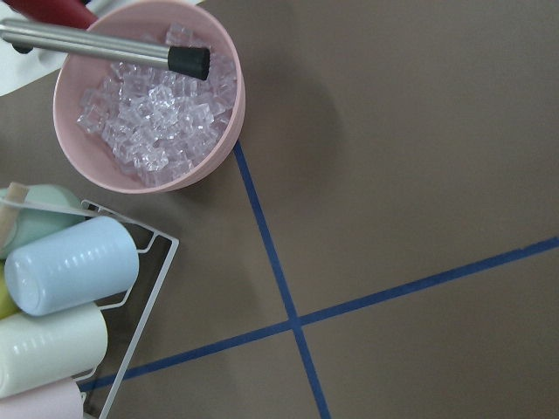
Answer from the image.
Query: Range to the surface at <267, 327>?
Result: That's 426 millimetres.
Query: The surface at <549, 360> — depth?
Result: About 370 millimetres.
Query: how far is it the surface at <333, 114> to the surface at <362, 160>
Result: The distance is about 59 millimetres.
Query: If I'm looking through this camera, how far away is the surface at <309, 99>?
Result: Depth: 445 millimetres.
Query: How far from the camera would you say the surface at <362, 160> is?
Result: Close to 427 millimetres.
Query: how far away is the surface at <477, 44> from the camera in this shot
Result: Roughly 415 millimetres.
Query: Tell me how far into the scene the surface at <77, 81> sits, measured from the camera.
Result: It's 416 millimetres away.
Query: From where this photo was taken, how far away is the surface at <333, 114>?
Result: I'd estimate 438 millimetres.
